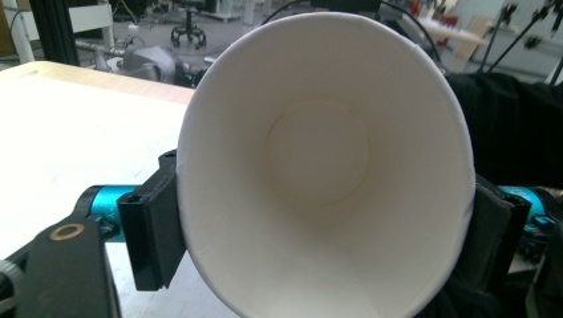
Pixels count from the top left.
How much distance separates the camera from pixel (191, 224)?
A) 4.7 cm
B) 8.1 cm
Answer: B
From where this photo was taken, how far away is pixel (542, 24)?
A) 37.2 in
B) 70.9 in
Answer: B
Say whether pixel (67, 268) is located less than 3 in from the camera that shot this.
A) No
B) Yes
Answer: B
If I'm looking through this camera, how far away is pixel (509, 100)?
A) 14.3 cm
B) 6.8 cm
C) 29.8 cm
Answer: C
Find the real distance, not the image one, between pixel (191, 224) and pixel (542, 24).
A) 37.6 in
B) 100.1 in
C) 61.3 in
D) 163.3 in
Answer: B
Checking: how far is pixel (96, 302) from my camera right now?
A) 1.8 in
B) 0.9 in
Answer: A
